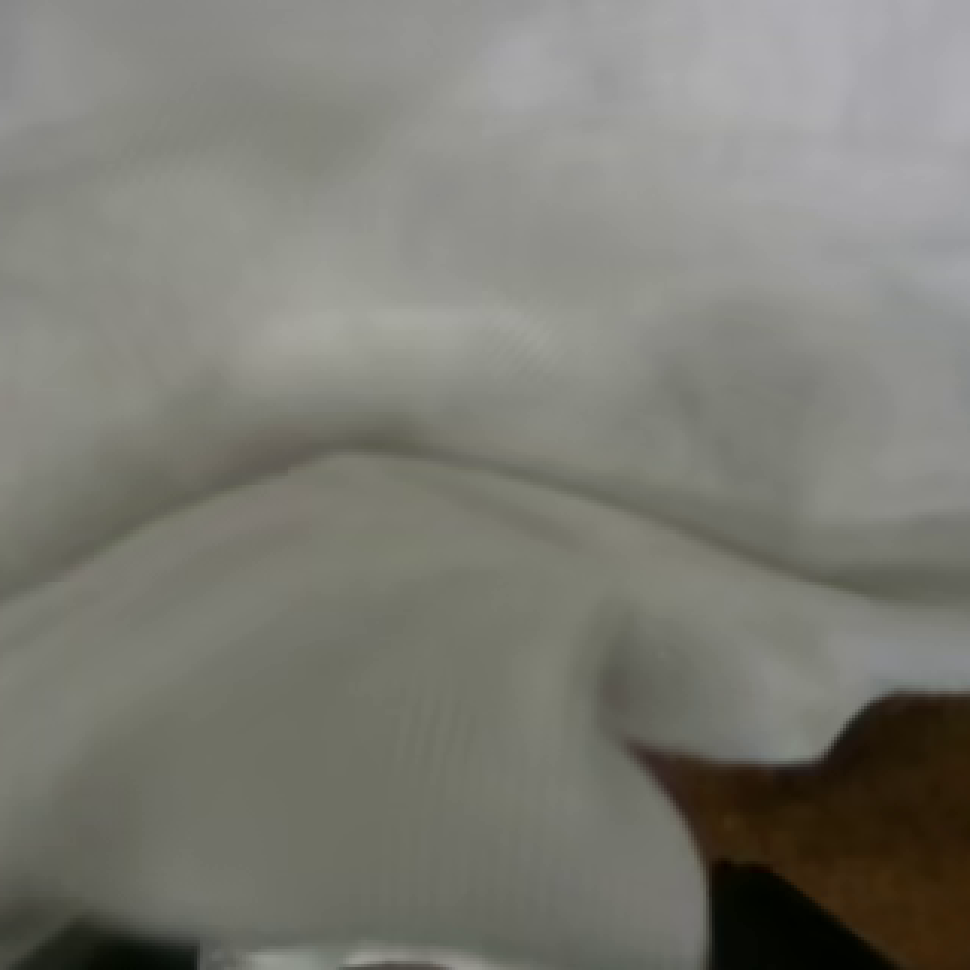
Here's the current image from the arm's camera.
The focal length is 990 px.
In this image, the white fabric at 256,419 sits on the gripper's left.
